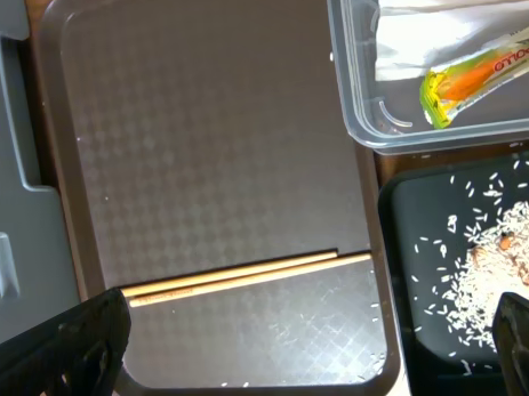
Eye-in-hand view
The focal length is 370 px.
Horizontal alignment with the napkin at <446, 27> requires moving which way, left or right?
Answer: Right.
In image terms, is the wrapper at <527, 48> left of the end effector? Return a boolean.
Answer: False
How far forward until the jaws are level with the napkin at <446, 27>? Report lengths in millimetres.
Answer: 209 mm.
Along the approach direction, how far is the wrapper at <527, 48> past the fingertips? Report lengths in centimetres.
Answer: 18.8 cm.
